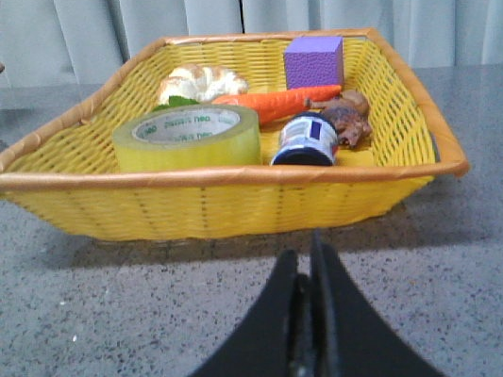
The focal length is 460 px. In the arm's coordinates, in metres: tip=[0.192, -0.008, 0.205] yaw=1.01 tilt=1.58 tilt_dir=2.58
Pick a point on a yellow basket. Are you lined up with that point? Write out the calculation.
Yellow basket: at (59, 173)
Spot straight below the gripper: below the picture
Offset right in the picture ≈ -0.138 m
Offset up in the picture ≈ 0.141 m
Picture right, in the arm's axes = (cos(yaw), sin(yaw)) = (cos(1.01), sin(1.01)) = (0.532, 0.847)
Picture up, in the arm's axes = (-sin(yaw), cos(yaw)) = (-0.847, 0.532)
Move = offset right × picture right + offset up × picture up = -0.138 × (0.532, 0.847) + 0.141 × (-0.847, 0.532) = (-0.193, -0.042) m
Goal = tip + move = (0.192, -0.008) + (-0.193, -0.042) = (-0.001, -0.050) m
Length of the move = √((-0.193)² + (-0.042)²) = 0.198 m
Lined up (within 0.02 m)? 0.198 ≥ 0.02, so no
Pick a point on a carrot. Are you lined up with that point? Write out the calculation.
Carrot: at (274, 106)
Spot straight below the gripper: below the picture
Offset right in the picture ≈ -0.034 m
Offset up in the picture ≈ 0.362 m
Picture right, in the arm's axes = (cos(yaw), sin(yaw)) = (cos(1.01), sin(1.01)) = (0.532, 0.847)
Picture up, in the arm's axes = (-sin(yaw), cos(yaw)) = (-0.847, 0.532)
Move = offset right × picture right + offset up × picture up = -0.034 × (0.532, 0.847) + 0.362 × (-0.847, 0.532) = (-0.325, 0.164) m
Goal = tip + move = (0.192, -0.008) + (-0.325, 0.164) = (-0.133, 0.156) m
Length of the move = √((-0.325)² + 0.164²) = 0.364 m
Lined up (within 0.02 m)? 0.364 ≥ 0.02, so no
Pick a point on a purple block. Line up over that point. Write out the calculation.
Purple block: at (313, 57)
Spot straight below the gripper: below the picture
Offset right in the picture ≈ 0.011 m
Offset up in the picture ≈ 0.419 m
Picture right, in the arm's axes = (cos(yaw), sin(yaw)) = (cos(1.01), sin(1.01)) = (0.532, 0.847)
Picture up, in the arm's axes = (-sin(yaw), cos(yaw)) = (-0.847, 0.532)
Move = offset right × picture right + offset up × picture up = 0.011 × (0.532, 0.847) + 0.419 × (-0.847, 0.532) = (-0.349, 0.232) m
Goal = tip + move = (0.192, -0.008) + (-0.349, 0.232) = (-0.157, 0.224) m
Length of the move = √((-0.349)² + 0.232²) = 0.419 m
Lined up to begin with (within 0.02 m)? 0.419 ≥ 0.02, so no
